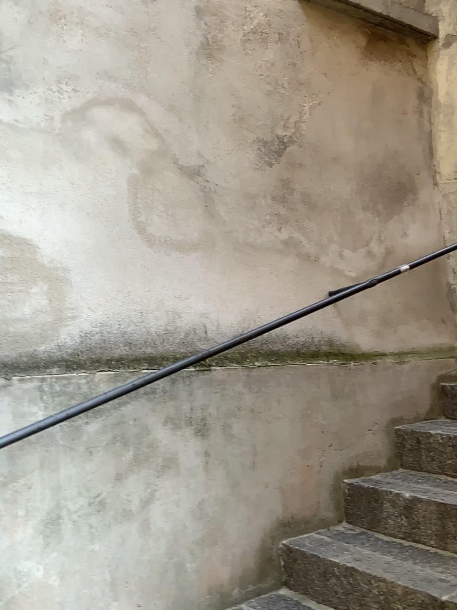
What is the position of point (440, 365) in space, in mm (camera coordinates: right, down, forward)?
(927, 263, 2780)

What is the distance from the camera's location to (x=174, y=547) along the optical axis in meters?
1.97

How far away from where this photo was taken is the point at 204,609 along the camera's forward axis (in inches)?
78.8

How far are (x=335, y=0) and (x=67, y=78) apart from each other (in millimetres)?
1372

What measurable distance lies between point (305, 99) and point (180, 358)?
51.5 inches

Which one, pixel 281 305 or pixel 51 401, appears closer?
pixel 51 401

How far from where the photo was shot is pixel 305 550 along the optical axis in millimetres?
2085

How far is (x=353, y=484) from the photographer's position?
2.30m

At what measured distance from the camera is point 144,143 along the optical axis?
7.35ft

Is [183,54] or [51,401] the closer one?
[51,401]

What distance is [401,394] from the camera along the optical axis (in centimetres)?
263

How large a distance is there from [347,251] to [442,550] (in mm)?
1212

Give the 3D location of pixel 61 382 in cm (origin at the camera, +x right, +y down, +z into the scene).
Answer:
(-49, 23, 187)

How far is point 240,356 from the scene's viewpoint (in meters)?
2.22

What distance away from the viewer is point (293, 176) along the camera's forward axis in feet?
8.53

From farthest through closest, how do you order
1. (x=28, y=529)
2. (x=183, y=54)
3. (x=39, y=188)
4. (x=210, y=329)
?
(x=183, y=54)
(x=210, y=329)
(x=39, y=188)
(x=28, y=529)

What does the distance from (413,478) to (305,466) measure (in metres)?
0.39

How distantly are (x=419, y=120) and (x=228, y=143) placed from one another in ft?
3.72

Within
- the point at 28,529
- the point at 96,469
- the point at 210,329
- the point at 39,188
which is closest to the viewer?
the point at 28,529

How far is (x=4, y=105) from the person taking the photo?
198 centimetres

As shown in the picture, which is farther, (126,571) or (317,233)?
(317,233)

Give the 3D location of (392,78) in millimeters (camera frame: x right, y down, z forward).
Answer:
(771, -1066, 3002)

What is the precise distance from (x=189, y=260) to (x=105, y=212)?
13.3 inches
